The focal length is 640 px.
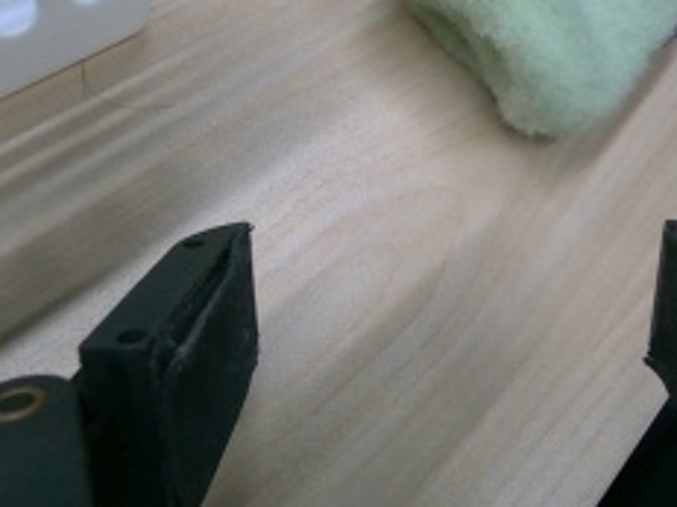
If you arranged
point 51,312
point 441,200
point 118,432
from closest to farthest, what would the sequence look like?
point 118,432
point 51,312
point 441,200

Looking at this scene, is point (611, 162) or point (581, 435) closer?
point (581, 435)

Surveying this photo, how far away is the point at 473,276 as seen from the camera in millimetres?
131

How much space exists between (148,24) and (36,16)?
0.031 m

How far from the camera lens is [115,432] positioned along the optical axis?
6.9 centimetres

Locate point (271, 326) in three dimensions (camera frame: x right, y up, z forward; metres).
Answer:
(-0.012, -0.013, 0.118)

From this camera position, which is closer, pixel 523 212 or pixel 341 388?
pixel 341 388

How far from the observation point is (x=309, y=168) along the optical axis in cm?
13.4

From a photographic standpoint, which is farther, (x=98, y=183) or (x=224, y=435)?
(x=98, y=183)

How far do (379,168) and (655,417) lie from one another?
0.077 m

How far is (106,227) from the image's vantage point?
121mm

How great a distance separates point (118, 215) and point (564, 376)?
0.092 m

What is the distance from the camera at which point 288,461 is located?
10.9 cm

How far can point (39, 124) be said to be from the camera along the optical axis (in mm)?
127

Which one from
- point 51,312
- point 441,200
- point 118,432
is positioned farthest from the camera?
point 441,200

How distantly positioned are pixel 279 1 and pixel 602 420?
0.120 m

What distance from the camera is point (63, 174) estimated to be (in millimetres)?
124

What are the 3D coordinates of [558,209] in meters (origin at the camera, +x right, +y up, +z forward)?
(0.051, 0.010, 0.142)

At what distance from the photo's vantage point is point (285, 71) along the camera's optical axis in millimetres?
145

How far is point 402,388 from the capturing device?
0.386ft

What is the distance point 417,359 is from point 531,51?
0.068m

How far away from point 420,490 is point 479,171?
7.0 cm

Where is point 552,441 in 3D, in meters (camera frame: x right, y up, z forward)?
(0.041, -0.036, 0.119)
